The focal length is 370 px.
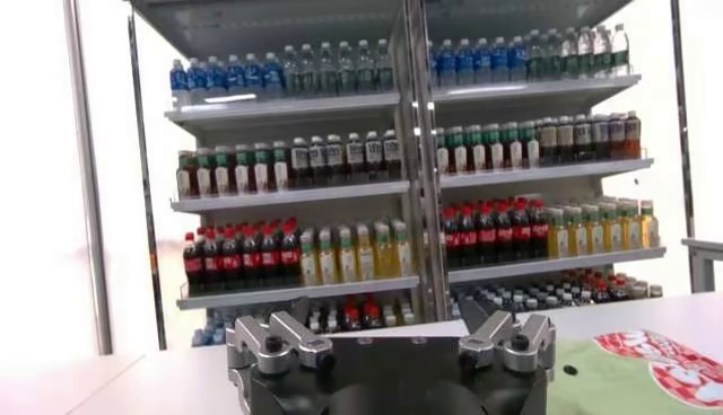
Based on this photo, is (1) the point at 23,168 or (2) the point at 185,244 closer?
(2) the point at 185,244

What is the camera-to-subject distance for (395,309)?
1519 millimetres

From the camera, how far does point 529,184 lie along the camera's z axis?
1720mm

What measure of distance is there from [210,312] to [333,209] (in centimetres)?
70.6

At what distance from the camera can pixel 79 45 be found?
6.218ft

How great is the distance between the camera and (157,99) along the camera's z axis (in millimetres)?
1888

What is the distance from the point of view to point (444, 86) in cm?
145.9

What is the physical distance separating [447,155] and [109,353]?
1951mm

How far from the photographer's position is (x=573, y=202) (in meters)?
1.60

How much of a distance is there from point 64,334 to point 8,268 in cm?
43.7

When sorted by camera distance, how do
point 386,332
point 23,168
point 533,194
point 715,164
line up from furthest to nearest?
point 715,164, point 23,168, point 533,194, point 386,332

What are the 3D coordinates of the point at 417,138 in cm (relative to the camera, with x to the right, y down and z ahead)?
(19.0, -25.7, 126.9)

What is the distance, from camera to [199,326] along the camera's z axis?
179.2 cm

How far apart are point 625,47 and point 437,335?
4.935 feet

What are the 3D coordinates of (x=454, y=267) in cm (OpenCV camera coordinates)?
(35.0, 20.4, 140.5)

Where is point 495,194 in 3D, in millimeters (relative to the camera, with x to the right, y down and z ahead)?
(610, -87, 1700)

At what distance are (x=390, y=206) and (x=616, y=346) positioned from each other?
1.27 meters

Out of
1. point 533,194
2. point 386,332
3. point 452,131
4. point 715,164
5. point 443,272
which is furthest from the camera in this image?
point 715,164

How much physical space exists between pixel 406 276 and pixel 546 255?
1.839 ft

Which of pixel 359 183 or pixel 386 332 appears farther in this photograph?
pixel 359 183

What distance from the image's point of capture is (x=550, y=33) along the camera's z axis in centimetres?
147.4

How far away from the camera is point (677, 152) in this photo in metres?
2.04

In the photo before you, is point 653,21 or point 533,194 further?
point 653,21
